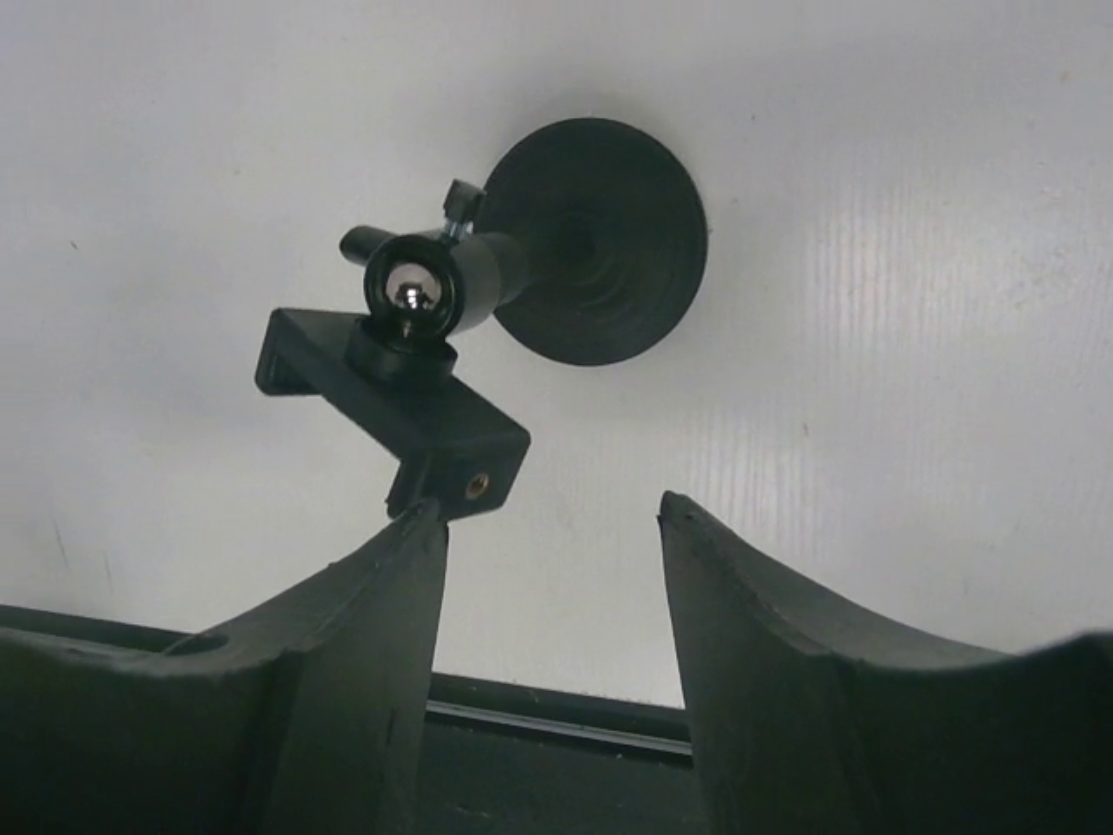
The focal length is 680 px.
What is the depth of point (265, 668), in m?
0.06
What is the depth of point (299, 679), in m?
0.07
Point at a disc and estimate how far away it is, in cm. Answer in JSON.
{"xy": [604, 209], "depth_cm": 30.1}
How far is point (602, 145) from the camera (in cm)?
29.6
